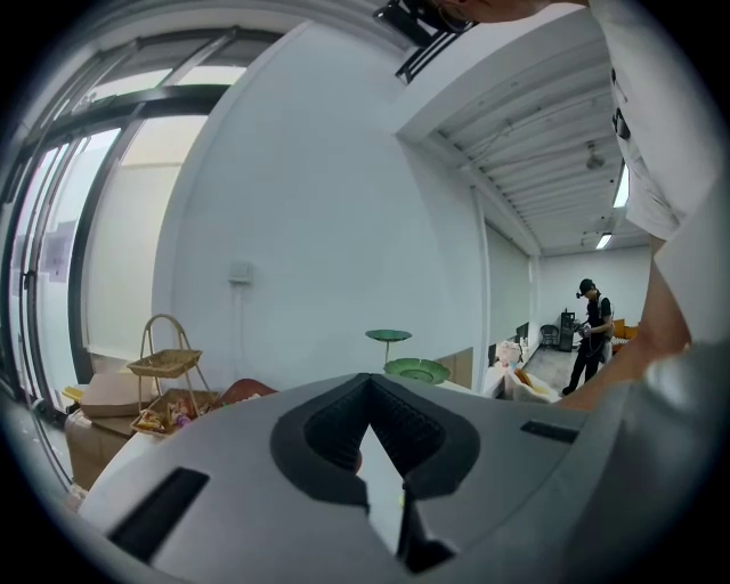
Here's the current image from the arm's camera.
How much distance separates the camera from pixel (236, 330)?
roughly 0.578 m
Which sits closer to the camera, pixel (218, 225) or pixel (350, 168), in this frame?
pixel (218, 225)
Depth estimate for pixel (370, 222), please.
roughly 0.911 m
How far is pixel (222, 250) from pixel (236, 330)?
roughly 0.325 m
pixel (222, 250) or pixel (426, 212) nearer to camera
pixel (222, 250)
Looking at this photo, what's the depth of pixel (259, 391)?
roughly 0.513 m
Determine the distance from pixel (218, 225) to pixel (370, 222).
roughly 0.727 m
